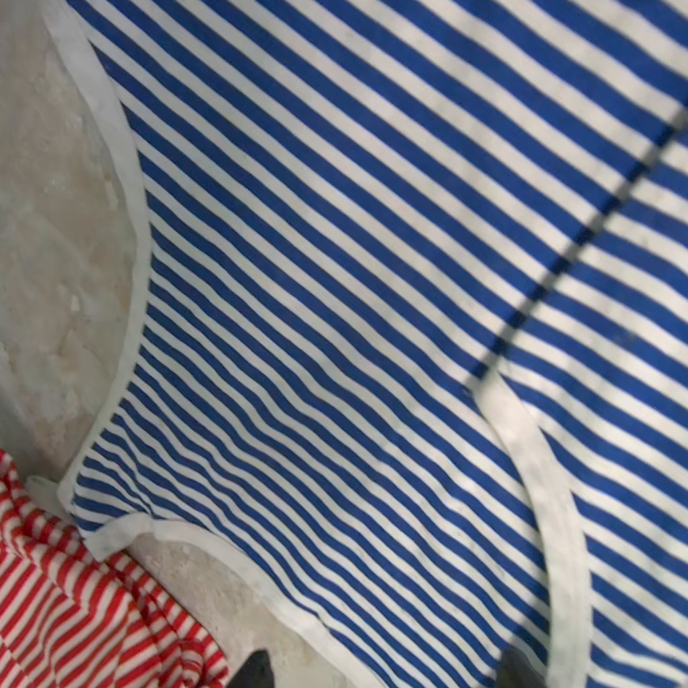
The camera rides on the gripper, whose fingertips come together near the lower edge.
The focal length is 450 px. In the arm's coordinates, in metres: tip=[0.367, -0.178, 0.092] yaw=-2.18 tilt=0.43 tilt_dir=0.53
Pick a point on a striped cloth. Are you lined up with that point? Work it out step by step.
Striped cloth: pixel (77, 658)
Spot straight below the gripper: (469, 485)
Offset right in the image ≈ -0.201 m
Offset up in the image ≈ -0.116 m
Image right, in the arm's axes = (cos(yaw), sin(yaw)) = (cos(-2.18), sin(-2.18)) = (-0.572, -0.820)
Image up, in the arm's axes = (-sin(yaw), cos(yaw)) = (0.820, -0.572)
Move = offset right · image right + offset up · image up = -0.201 · (-0.572, -0.820) + (-0.116) · (0.820, -0.572) = (0.020, 0.231) m
Target = tip + move = (0.367, -0.178) + (0.020, 0.231) = (0.387, 0.053) m
Distance to move = √(0.020² + 0.231²) = 0.232 m
Lined up (within 0.02 m)? 0.232 ≥ 0.02, so no
